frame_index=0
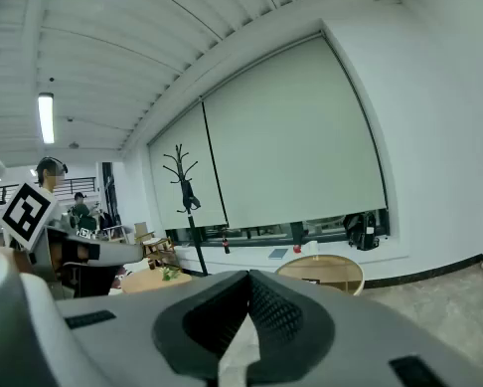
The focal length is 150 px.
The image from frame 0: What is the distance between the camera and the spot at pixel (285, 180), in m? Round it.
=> 1.4 meters
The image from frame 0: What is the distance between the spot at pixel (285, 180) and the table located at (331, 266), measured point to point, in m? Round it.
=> 0.9 meters
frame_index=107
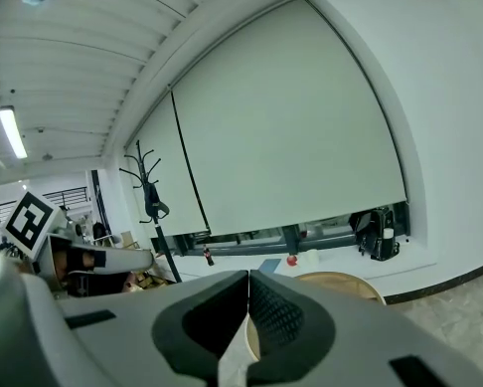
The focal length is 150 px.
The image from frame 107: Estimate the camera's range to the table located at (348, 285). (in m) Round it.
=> 0.6 meters
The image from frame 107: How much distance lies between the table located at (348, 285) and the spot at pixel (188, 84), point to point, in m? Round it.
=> 2.2 meters
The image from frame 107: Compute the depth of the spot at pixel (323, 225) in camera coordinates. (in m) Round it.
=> 1.4 meters
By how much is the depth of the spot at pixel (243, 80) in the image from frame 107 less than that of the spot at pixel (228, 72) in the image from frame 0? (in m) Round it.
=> 0.5 meters
